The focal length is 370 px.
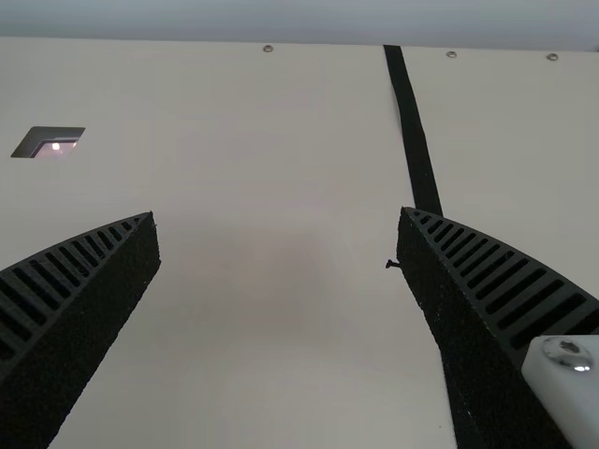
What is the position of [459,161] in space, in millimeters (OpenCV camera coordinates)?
(168, -67, 388)

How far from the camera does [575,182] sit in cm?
37.0

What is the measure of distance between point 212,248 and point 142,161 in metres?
0.141

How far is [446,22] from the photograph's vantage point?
540 millimetres

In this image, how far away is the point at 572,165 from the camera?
38.6 cm

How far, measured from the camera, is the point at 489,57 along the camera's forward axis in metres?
0.510

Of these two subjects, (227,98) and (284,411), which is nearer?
(284,411)

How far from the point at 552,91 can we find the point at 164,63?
51.2cm

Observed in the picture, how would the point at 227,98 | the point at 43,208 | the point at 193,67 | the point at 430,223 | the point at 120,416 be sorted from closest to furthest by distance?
1. the point at 430,223
2. the point at 120,416
3. the point at 43,208
4. the point at 227,98
5. the point at 193,67

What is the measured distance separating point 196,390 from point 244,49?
454mm

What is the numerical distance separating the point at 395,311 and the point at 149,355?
0.189m

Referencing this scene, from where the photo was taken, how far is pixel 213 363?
265 millimetres

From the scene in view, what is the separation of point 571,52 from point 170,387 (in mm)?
653

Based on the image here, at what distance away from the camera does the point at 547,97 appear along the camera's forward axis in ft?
1.496

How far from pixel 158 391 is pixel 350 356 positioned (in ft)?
0.451

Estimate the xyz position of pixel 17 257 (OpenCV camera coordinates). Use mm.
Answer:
(-247, 29, 318)

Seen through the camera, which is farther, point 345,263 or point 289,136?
point 289,136

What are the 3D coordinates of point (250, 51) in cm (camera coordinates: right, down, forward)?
(-7.1, -24.3, 51.7)

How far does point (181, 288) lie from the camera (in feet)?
0.986

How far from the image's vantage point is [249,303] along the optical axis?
29.3 cm

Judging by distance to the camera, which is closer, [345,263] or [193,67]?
[345,263]

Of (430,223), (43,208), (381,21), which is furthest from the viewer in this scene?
(381,21)

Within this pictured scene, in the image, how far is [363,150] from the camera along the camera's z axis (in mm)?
398
